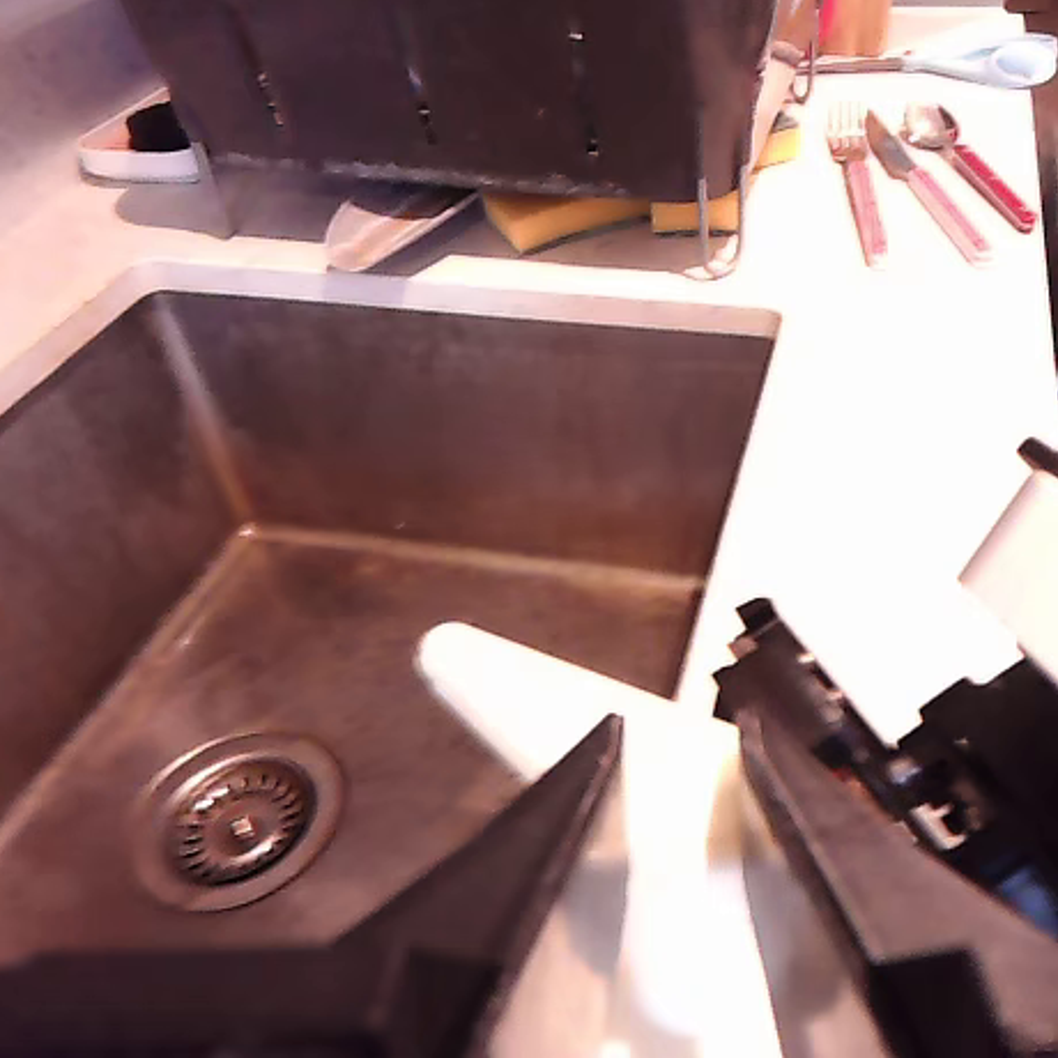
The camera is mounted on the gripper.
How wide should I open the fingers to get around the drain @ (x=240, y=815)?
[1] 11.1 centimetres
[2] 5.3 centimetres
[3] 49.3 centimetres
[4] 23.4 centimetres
1

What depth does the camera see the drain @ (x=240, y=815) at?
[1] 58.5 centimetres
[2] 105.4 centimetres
1

